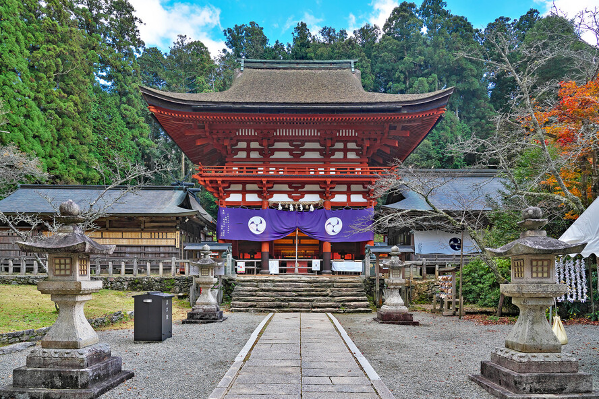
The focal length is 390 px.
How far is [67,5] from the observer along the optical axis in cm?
3100

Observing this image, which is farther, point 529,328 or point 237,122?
point 237,122

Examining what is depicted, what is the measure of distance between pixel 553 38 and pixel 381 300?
976 inches

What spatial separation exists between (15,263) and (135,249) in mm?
5193

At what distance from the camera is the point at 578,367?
15.5 ft

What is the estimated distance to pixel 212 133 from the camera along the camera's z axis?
56.0 feet

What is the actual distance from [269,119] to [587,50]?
11.0m

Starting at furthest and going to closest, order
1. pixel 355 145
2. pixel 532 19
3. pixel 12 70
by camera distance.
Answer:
pixel 532 19, pixel 12 70, pixel 355 145

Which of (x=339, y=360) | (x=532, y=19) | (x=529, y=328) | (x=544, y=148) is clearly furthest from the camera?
(x=532, y=19)

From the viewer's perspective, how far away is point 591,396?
176 inches

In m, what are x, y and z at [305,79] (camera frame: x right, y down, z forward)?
(0.31, -6.57, 21.38)

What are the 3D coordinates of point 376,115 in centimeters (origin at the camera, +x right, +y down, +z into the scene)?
(315, -343, 1589)

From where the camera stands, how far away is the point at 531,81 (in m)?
10.7

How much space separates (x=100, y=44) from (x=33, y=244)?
3389cm

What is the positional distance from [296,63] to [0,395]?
863 inches

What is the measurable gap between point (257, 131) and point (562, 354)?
1418 centimetres

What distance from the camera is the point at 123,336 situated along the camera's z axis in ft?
28.8

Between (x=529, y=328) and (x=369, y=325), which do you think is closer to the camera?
(x=529, y=328)

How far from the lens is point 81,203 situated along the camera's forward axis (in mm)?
20359

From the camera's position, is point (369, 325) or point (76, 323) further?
point (369, 325)

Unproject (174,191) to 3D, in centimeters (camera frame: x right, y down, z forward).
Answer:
(-695, -47, 2162)

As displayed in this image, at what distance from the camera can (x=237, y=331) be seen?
30.5ft

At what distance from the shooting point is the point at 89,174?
28.2m
